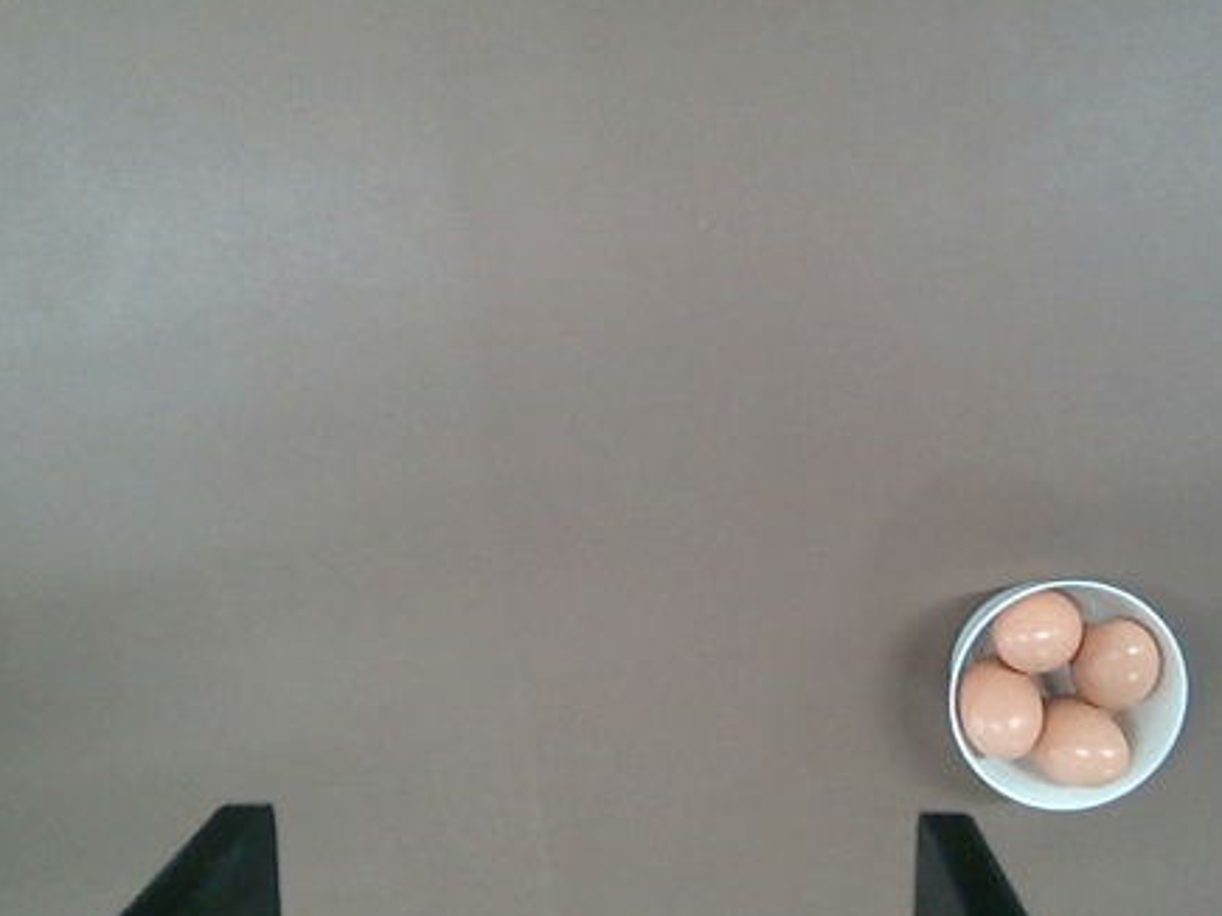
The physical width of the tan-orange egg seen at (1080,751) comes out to 4.3 centimeters.
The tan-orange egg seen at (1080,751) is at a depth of 52.5 centimeters.
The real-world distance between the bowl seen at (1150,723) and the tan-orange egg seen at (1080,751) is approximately 4.5 centimeters.
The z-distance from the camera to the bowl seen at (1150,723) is 54.2 centimeters.
